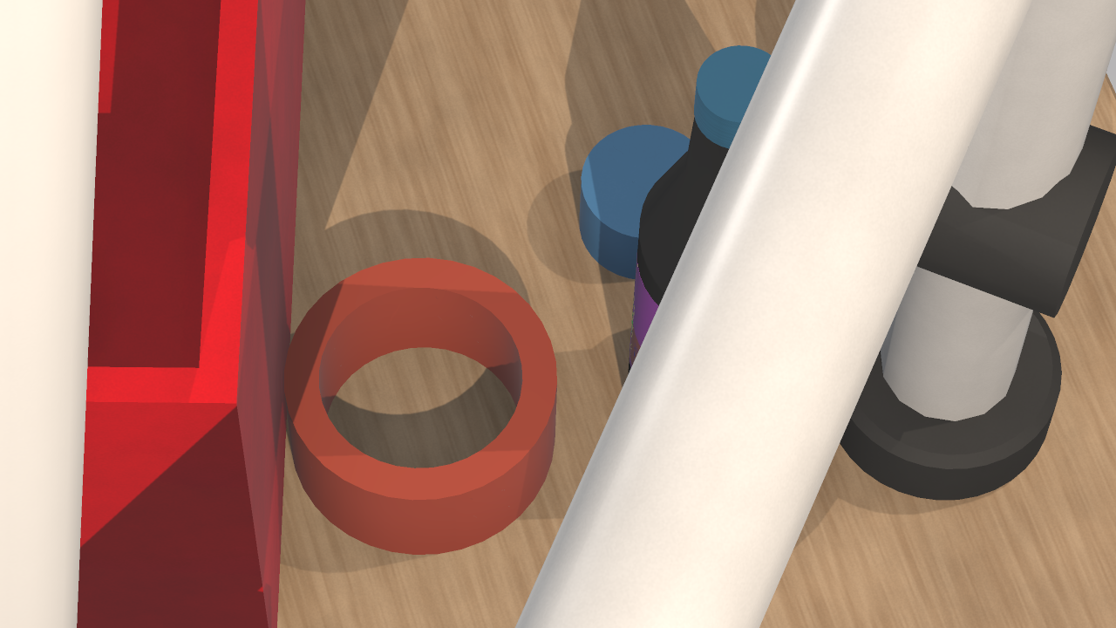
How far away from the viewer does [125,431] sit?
1086 millimetres

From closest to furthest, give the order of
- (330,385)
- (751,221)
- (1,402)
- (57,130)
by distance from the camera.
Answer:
(57,130)
(1,402)
(751,221)
(330,385)

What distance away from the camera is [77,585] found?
30.90 inches

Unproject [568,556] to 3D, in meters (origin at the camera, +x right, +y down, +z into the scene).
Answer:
(0.002, 0.055, 0.770)

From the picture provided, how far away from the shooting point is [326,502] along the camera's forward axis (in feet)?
4.195

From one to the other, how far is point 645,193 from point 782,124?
0.544 metres

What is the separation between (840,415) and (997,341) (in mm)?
457

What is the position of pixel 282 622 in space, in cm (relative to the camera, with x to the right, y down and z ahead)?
(-10.3, 11.5, 127.1)

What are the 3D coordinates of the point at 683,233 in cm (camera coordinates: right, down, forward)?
(4.3, -2.8, 117.1)

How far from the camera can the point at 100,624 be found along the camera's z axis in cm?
122.1

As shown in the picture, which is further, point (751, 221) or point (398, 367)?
point (398, 367)

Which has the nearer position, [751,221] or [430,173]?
[751,221]

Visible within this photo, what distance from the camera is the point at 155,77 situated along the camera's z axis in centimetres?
138.2

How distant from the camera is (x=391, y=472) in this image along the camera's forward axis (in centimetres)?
124.9

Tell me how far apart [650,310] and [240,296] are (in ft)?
0.613

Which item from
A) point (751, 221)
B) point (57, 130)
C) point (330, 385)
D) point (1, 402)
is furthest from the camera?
point (330, 385)

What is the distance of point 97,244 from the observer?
1.344 m

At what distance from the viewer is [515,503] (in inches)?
50.42

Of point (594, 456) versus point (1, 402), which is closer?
point (1, 402)

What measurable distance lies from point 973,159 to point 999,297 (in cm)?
8.1

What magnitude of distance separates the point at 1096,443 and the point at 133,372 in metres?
0.419

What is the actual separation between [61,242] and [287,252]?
0.639 metres

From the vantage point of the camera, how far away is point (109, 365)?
1319mm
